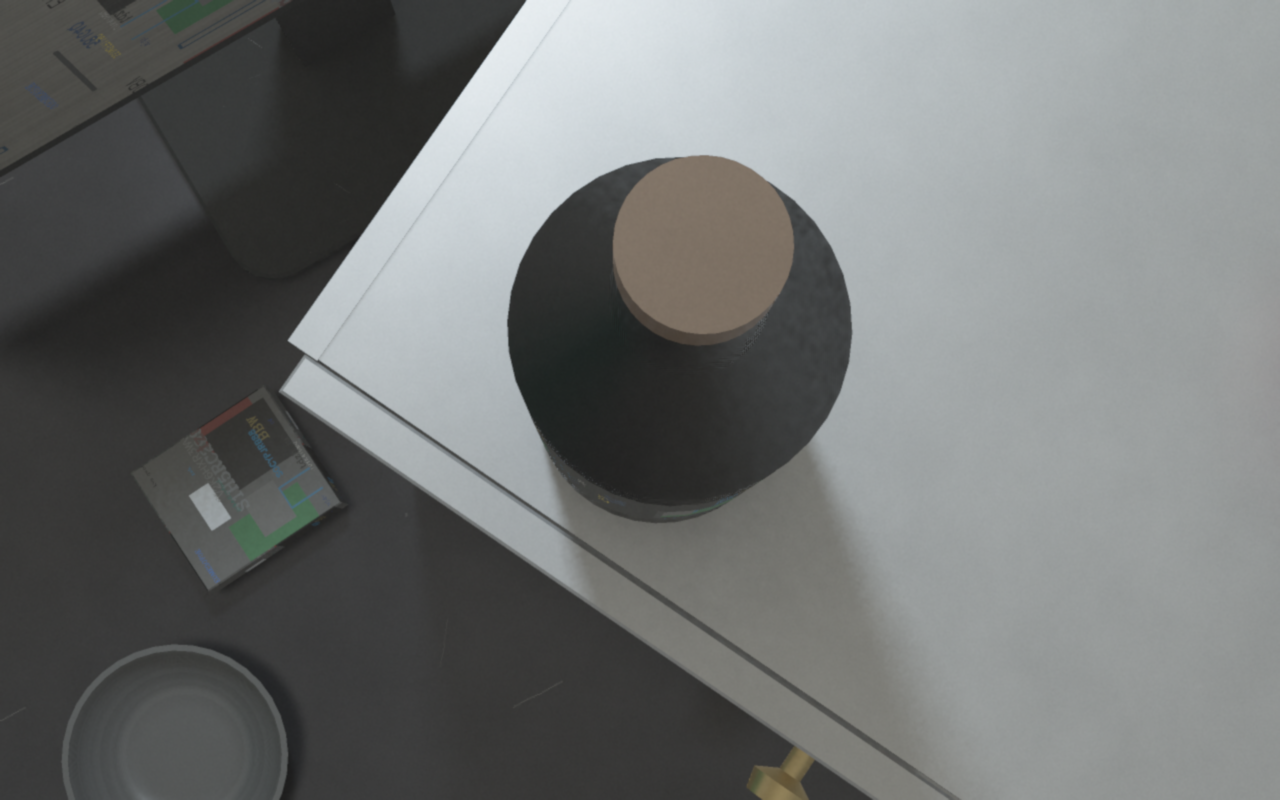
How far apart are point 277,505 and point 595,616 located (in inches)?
6.76

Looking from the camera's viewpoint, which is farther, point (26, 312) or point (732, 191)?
point (26, 312)

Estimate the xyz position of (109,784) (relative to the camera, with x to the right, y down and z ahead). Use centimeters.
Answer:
(-26.8, 19.4, 107.0)

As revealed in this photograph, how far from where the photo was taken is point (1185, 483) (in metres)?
0.651

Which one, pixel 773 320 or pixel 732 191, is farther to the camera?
pixel 773 320

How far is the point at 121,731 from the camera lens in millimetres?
1076

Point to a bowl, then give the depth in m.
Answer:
(175,731), 1.079 m

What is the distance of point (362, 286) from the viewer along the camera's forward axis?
652mm

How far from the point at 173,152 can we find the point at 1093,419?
1.978 ft

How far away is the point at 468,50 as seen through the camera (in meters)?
1.106

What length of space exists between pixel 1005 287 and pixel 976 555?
83 mm

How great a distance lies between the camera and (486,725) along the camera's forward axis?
1.086 metres

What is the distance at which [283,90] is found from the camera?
3.617 feet

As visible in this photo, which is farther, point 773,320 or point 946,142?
point 946,142

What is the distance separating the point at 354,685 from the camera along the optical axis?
42.79 inches

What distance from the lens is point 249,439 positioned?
106.9 cm

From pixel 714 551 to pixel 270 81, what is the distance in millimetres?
547

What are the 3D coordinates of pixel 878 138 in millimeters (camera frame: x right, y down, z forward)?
(74, -81, 659)
